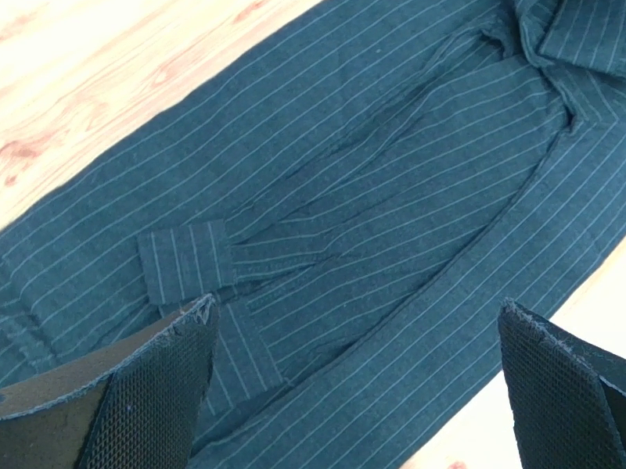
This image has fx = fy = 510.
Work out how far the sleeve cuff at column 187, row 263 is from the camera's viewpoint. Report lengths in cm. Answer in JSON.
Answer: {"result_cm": 31.6}
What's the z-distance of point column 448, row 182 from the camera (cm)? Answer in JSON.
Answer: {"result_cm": 34.7}
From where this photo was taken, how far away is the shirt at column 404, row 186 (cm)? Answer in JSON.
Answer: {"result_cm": 34.6}
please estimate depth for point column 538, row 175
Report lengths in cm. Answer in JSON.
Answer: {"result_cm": 34.6}
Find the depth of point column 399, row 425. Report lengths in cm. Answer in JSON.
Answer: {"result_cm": 31.6}
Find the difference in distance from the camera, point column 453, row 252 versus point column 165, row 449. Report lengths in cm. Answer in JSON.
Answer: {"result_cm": 22.9}
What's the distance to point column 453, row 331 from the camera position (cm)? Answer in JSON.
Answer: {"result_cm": 32.9}
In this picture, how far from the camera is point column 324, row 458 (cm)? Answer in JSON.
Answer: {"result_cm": 30.9}
